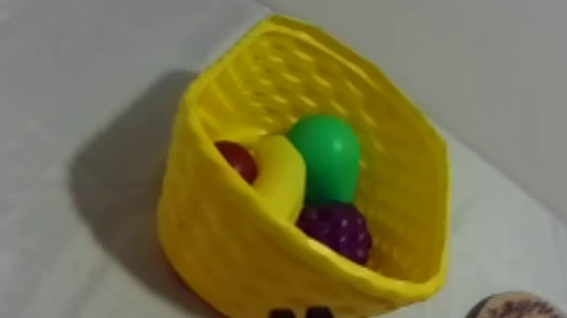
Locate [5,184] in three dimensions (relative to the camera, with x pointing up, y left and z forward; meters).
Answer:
(-0.013, 0.176, 0.286)

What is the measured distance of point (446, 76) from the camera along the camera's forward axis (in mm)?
662

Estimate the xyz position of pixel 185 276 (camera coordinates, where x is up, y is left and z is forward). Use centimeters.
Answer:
(-7.2, 6.0, 30.0)

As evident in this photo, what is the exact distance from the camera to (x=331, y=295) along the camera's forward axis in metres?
0.26

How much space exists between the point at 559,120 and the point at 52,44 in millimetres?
637

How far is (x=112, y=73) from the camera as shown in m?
0.41

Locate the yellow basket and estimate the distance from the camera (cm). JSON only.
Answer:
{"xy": [243, 254], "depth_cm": 26.1}

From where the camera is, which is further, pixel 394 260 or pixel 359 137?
pixel 359 137

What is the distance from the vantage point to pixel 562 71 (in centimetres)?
60.5

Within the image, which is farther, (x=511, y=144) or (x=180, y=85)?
(x=511, y=144)

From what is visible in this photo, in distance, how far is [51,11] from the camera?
0.43 m

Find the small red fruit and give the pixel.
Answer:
(235, 157)

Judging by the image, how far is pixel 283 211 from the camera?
0.33 metres

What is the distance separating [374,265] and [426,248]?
0.06 m

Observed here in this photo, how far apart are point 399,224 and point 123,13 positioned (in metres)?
0.34

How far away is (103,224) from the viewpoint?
0.985 feet

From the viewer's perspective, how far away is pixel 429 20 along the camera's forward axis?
63.2 cm

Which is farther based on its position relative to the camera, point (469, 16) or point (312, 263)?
point (469, 16)

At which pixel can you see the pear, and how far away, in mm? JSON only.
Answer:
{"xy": [325, 154], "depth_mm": 397}

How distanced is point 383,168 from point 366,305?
17.5 centimetres
